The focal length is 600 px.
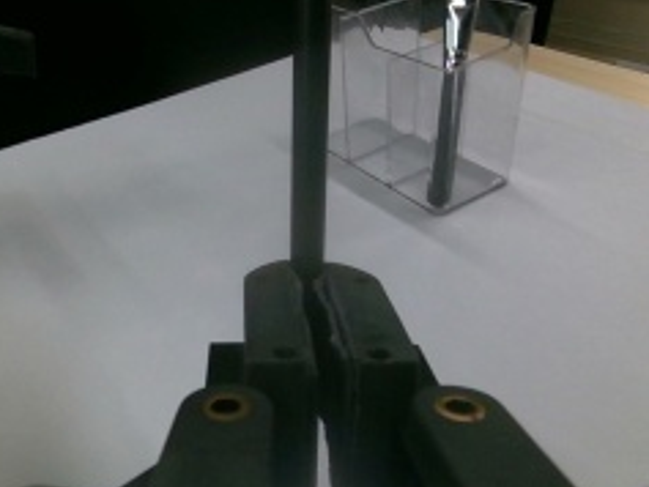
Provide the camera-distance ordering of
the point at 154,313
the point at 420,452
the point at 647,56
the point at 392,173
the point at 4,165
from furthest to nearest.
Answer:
the point at 647,56
the point at 4,165
the point at 392,173
the point at 154,313
the point at 420,452

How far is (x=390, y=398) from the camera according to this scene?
0.233 ft

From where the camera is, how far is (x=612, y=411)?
0.768ft

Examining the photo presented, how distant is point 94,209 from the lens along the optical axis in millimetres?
384

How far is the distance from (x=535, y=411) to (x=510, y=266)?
89 millimetres

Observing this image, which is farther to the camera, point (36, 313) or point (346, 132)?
point (346, 132)

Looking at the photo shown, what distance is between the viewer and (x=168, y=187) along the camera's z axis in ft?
1.312

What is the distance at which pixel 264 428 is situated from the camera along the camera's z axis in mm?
62

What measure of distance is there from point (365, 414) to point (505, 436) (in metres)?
0.016

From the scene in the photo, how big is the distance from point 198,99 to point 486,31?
0.273 metres

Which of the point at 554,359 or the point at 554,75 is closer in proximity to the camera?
the point at 554,359

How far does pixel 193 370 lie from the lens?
26.3cm

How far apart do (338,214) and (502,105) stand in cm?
10.5

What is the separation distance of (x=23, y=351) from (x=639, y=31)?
59.44 inches

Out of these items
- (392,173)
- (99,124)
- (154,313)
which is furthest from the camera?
(99,124)

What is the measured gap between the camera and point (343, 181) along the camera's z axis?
15.16 inches

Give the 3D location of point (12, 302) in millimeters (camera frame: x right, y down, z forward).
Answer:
(-174, 32, 312)

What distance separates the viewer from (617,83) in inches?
20.28

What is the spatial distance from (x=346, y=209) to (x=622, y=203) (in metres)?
0.148

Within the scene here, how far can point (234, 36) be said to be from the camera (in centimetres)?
82.8

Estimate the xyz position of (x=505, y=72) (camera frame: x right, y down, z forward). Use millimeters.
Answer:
(90, -86, 319)

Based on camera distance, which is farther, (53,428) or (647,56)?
(647,56)

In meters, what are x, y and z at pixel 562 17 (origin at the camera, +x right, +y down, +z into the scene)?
(0.567, -0.543, 1.540)
